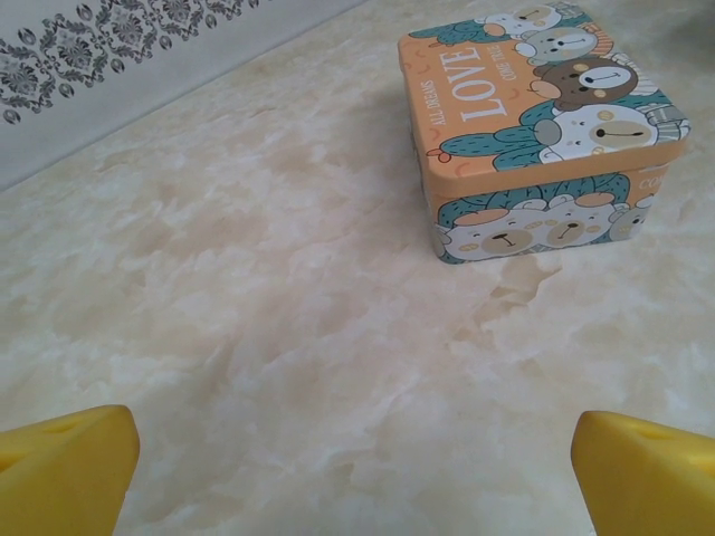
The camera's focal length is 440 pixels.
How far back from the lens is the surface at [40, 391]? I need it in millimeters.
277 mm
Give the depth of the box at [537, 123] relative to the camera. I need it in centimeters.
23.4 cm
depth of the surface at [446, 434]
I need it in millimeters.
214 mm
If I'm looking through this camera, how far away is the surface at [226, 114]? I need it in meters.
0.452 m
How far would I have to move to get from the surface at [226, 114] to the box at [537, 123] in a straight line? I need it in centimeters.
32.7 cm
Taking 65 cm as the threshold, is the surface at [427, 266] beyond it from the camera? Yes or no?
no
